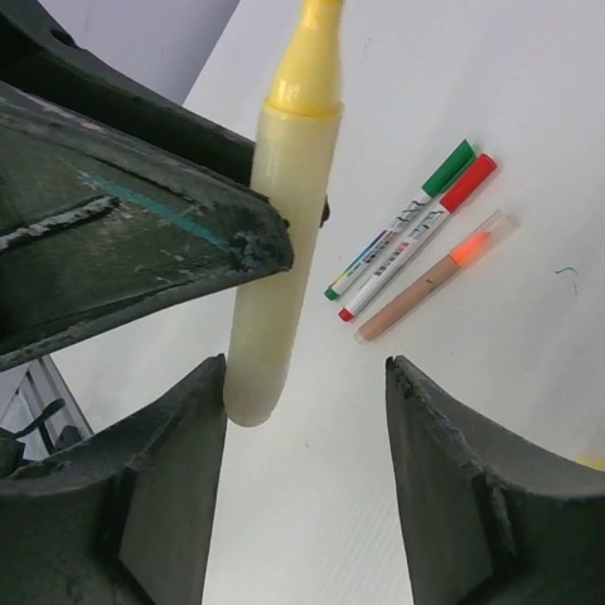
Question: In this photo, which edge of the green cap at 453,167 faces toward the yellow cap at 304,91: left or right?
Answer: left

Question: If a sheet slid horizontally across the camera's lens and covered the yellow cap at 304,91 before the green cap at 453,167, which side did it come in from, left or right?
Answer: left

